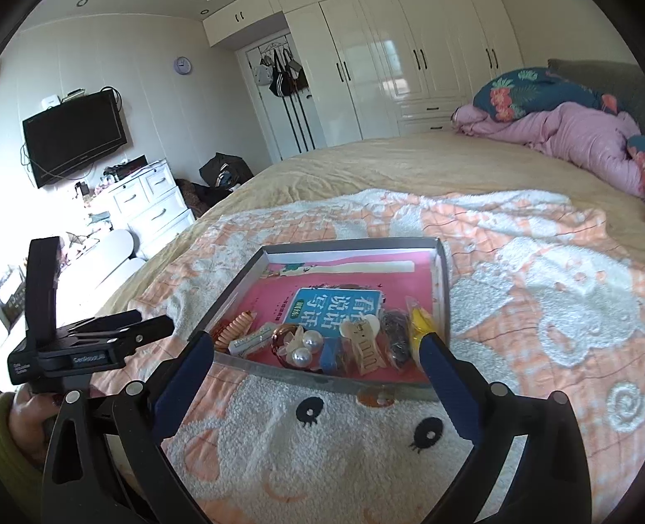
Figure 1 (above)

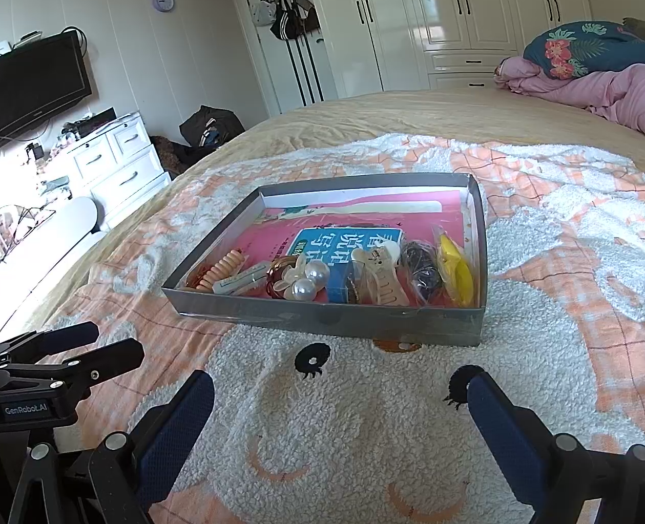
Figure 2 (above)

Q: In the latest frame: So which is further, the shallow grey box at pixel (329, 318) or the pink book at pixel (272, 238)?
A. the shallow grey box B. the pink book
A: B
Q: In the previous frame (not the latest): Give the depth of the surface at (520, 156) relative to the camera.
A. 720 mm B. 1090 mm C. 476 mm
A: A
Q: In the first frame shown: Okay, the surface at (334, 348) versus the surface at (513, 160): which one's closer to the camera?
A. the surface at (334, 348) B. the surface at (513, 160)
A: A
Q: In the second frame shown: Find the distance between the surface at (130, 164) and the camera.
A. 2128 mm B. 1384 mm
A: B
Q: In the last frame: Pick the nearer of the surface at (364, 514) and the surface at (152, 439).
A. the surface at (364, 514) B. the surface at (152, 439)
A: B
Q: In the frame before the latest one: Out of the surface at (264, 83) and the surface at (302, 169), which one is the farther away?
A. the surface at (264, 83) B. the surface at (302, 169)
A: A
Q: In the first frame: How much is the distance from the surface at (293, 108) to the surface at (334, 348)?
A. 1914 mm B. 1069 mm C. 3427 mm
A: C
